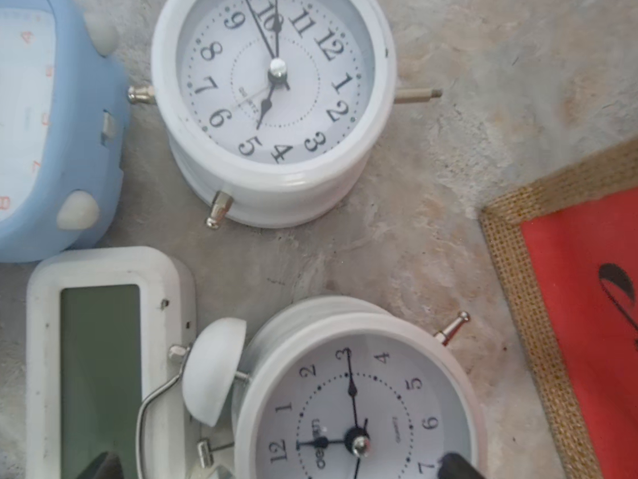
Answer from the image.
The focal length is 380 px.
- Give the depth of the spot at (173, 118) relative to the camera.
- approx. 4.6 inches
- Give the depth of the white digital clock at (103, 377) relative to the camera.
- approx. 4.9 inches
- Give the depth of the spot at (130, 170) relative to the camera.
- approx. 6.4 inches
- Give the depth of the spot at (293, 218) relative to the camera.
- approx. 6.0 inches
- Give the depth of the spot at (181, 81) relative to the camera.
- approx. 4.8 inches
- Give the depth of the spot at (21, 162) relative to the camera.
- approx. 4.8 inches
- I'd like the distance from the camera to the spot at (308, 143).
- approx. 5.2 inches
